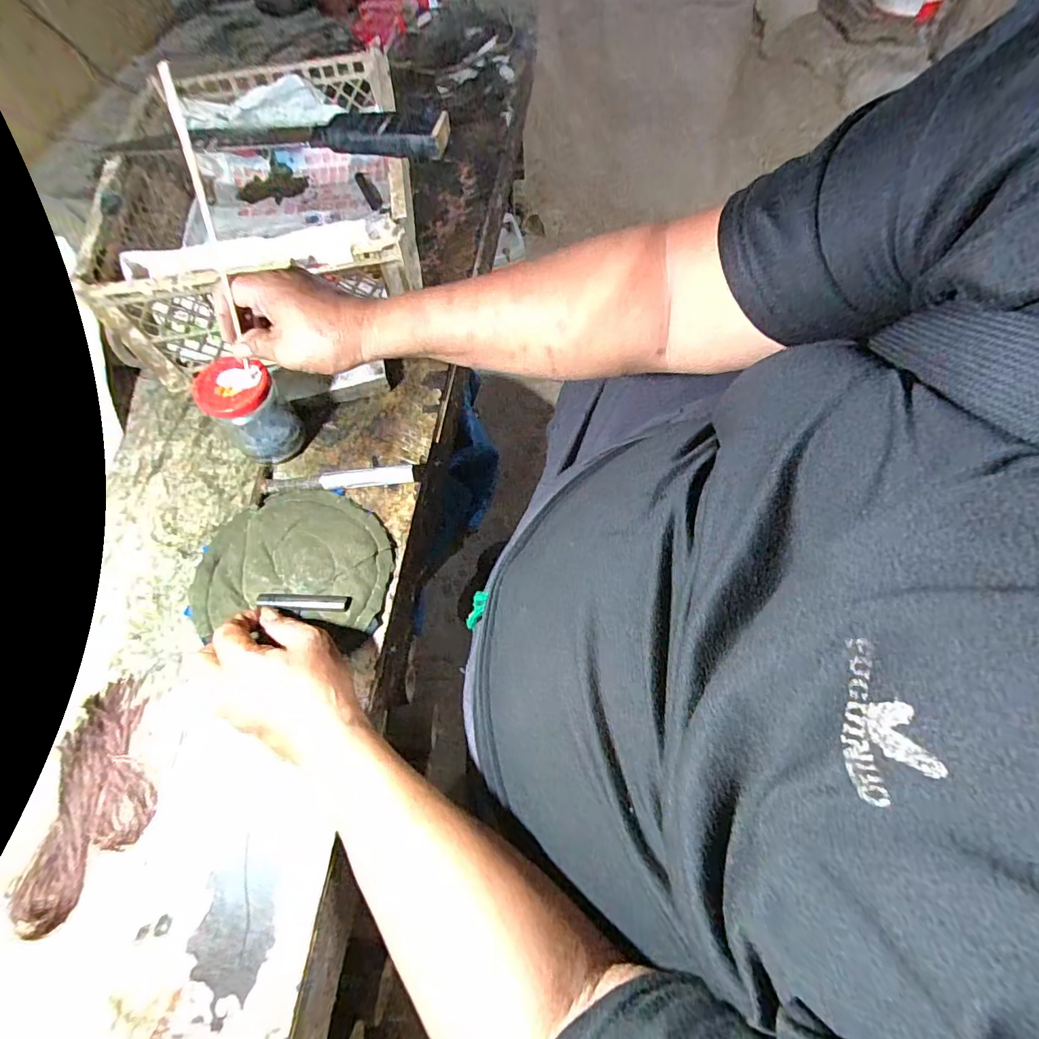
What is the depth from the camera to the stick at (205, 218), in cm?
34.3
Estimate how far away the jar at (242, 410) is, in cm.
47.6
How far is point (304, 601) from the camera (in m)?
0.425
